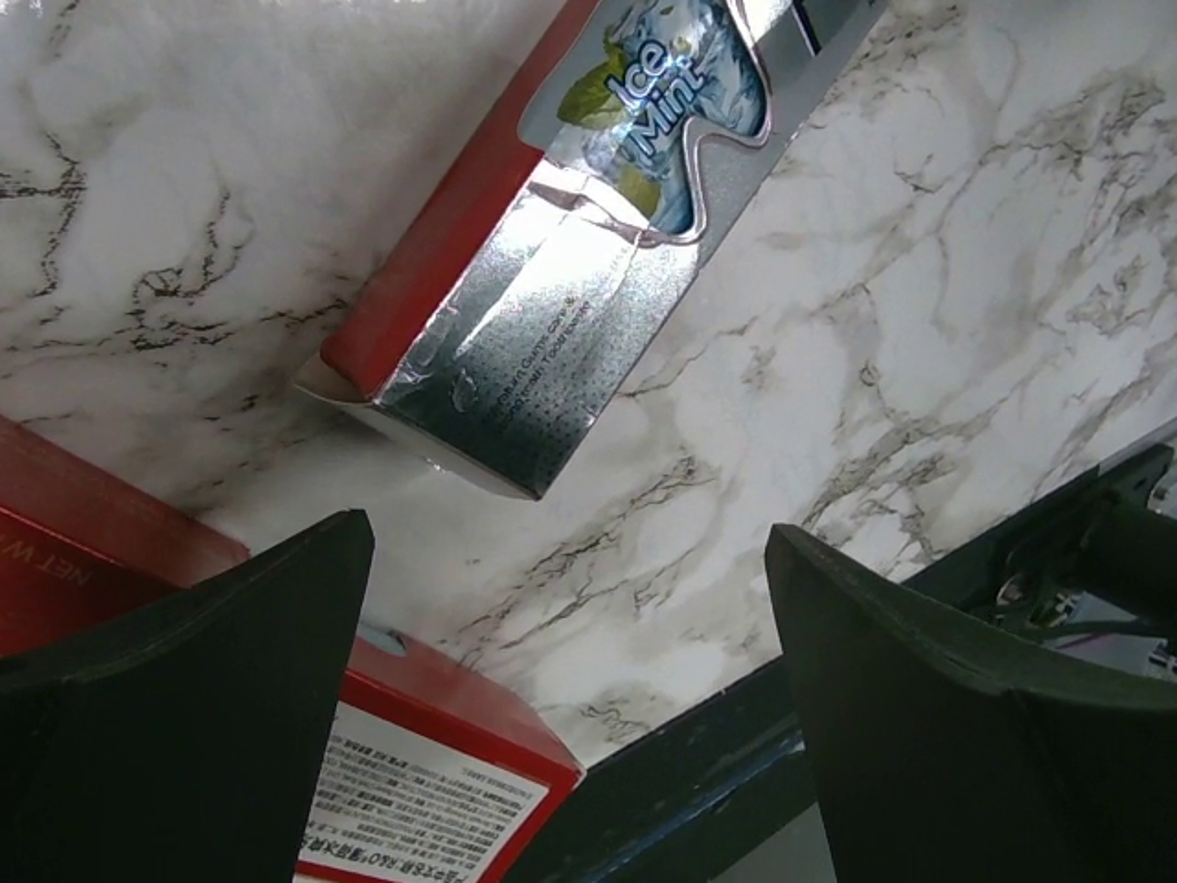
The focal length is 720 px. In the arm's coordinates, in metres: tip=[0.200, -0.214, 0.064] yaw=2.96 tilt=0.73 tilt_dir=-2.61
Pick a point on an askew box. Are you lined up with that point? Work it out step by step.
Askew box: at (631, 138)
Going straight down, the gripper lands at: (529, 513)
Offset right in the image ≈ 0.024 m
Offset up in the image ≈ 0.077 m
Image right, in the arm's axes = (cos(yaw), sin(yaw)) = (cos(2.96), sin(2.96)) = (-0.984, 0.181)
Image up, in the arm's axes = (-sin(yaw), cos(yaw)) = (-0.181, -0.984)
Move = offset right * image right + offset up * image up = 0.024 * (-0.984, 0.181) + 0.077 * (-0.181, -0.984) = (-0.038, -0.071) m
Target = tip + move = (0.200, -0.214) + (-0.038, -0.071) = (0.162, -0.285) m
Length of the move = sqrt((-0.038)^2 + (-0.071)^2) = 0.081 m
Lined up (within 0.02 m)? 0.081 >= 0.02, so no
